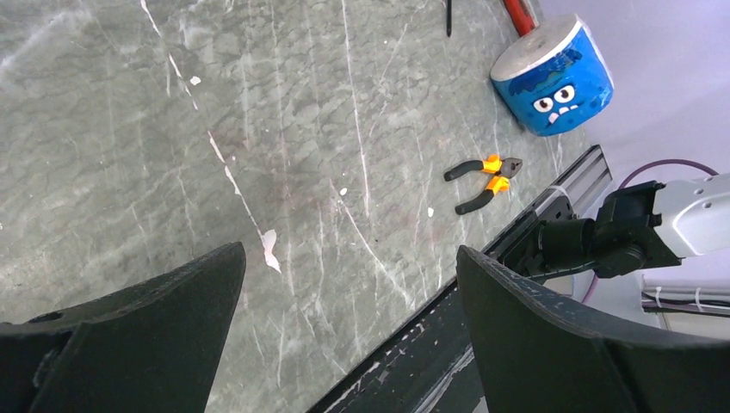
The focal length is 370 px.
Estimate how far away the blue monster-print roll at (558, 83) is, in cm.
46.2
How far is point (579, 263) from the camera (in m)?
0.436
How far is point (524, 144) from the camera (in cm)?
51.7
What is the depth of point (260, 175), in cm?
28.5
